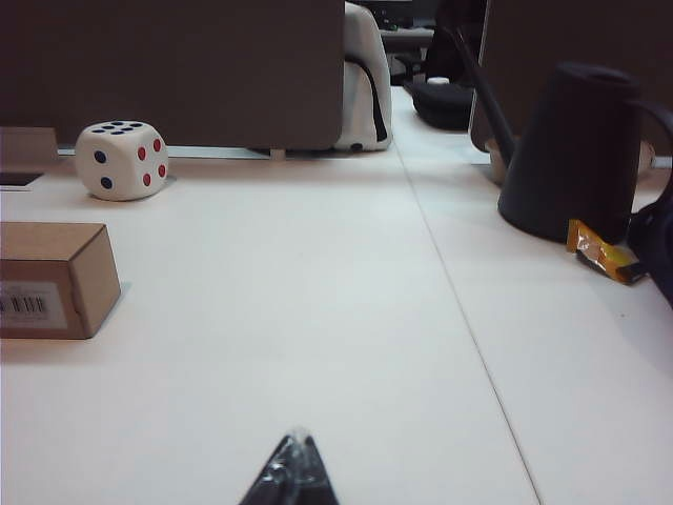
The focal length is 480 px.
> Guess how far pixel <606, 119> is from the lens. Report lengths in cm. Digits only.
47.6
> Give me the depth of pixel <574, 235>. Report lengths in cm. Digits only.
50.2
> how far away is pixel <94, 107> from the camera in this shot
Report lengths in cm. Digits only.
71.2
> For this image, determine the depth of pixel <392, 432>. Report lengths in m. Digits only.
0.293
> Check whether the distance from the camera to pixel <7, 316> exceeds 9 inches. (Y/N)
Y
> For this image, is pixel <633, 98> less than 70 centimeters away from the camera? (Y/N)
Y
